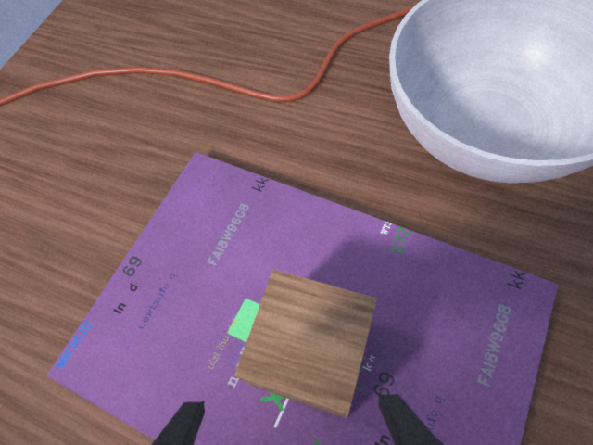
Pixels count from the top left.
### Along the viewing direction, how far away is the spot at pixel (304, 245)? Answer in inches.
9.7 inches

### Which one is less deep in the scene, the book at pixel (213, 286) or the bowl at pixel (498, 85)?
the book

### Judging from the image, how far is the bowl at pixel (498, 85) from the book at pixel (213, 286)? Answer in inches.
9.1 inches

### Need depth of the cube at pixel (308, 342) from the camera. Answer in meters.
0.176 meters

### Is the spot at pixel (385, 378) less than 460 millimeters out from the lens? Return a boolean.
true

